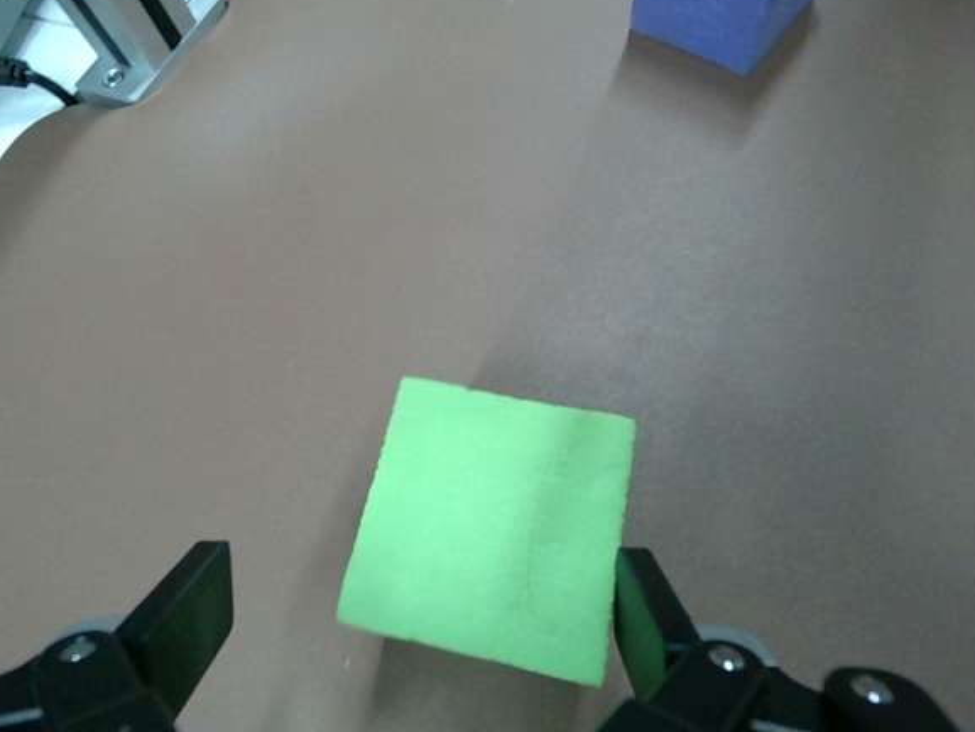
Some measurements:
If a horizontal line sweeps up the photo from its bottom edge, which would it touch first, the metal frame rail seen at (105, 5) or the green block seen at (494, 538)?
The green block.

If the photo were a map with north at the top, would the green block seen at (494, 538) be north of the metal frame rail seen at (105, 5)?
No.

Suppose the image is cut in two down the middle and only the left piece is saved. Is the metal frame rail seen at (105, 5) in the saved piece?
Yes.

